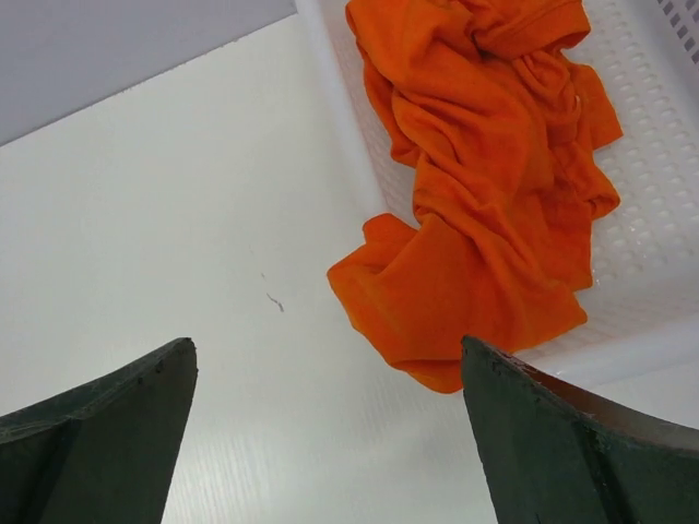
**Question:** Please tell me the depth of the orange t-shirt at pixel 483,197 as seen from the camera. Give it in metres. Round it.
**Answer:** 0.25

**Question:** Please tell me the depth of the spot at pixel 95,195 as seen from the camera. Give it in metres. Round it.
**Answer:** 0.42

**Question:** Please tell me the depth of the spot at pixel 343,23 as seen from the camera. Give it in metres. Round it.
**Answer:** 0.31

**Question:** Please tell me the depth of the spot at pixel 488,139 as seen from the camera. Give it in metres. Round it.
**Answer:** 0.26

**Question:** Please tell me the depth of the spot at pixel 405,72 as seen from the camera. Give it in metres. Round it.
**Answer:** 0.27

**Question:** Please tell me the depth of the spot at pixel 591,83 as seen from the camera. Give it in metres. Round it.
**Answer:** 0.32

